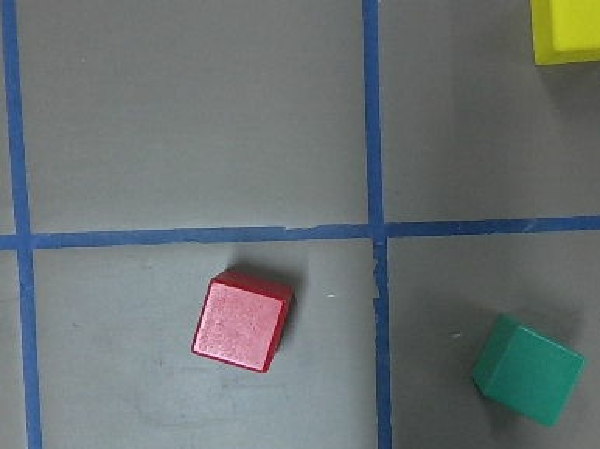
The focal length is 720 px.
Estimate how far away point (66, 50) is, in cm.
47.7
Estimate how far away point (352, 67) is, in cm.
48.1
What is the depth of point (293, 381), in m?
0.49
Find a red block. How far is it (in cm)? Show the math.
Location: (243, 317)
Edges: (230, 362), (254, 278)
Apparent span = sqrt((254 - 230)^2 + (362 - 278)^2) = 87 px
Actual span: about 5.5 cm
Distance = focal length * actual span / apparent span = 720 * 5.5 / 87 = 45.5 cm
